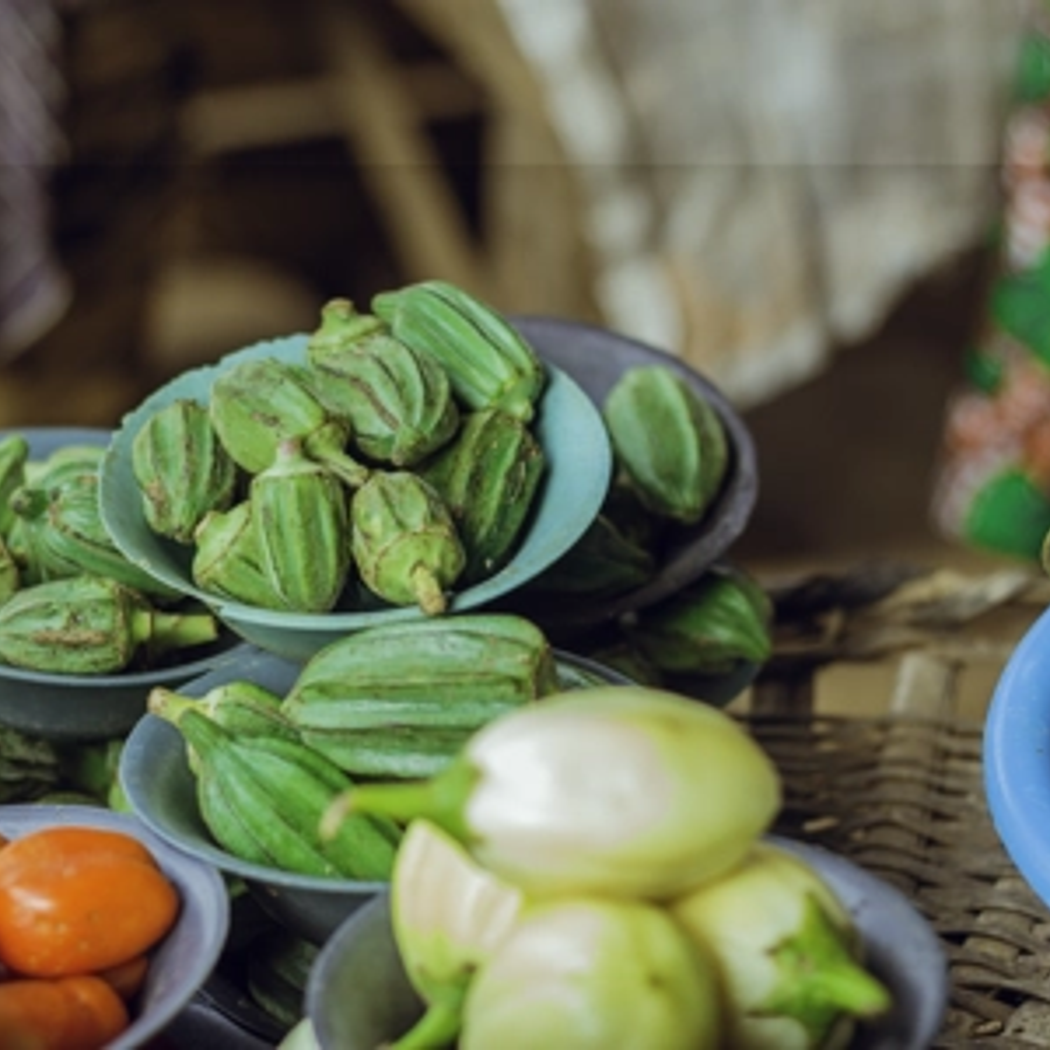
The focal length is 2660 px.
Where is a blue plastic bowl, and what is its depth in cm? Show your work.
Position in the image: (316, 631)
Endpoints: (106, 526), (607, 488)
Span in the image = sqrt((607 - 106)^2 + (526 - 488)^2) = 502 px
Physical span: about 14.9 cm
Depth = focal length * physical span / span in the image = 2660 * 14.9 / 502 = 79.0 cm
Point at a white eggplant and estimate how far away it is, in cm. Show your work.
Position in the image: (596, 792)
Endpoints: (334, 803), (778, 789)
Span in the image = sqrt((778 - 334)^2 + (803 - 789)^2) = 444 px
Physical span: about 10.3 cm
Depth = focal length * physical span / span in the image = 2660 * 10.3 / 444 = 61.7 cm
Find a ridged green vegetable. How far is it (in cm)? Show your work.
Position in the image: (418, 691)
Endpoints: (295, 726), (551, 649)
Span in the image = sqrt((551 - 295)^2 + (726 - 649)^2) = 267 px
Physical span: about 7.3 cm
Depth = focal length * physical span / span in the image = 2660 * 7.3 / 267 = 72.7 cm
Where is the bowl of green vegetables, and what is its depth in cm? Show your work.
Position in the image: (358, 470)
Endpoints: (103, 519), (603, 428)
Span in the image = sqrt((603 - 103)^2 + (519 - 428)^2) = 508 px
Physical span: about 15.1 cm
Depth = focal length * physical span / span in the image = 2660 * 15.1 / 508 = 79.1 cm
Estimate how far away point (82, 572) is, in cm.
82.1
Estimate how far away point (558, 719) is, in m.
0.627
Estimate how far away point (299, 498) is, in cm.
76.1
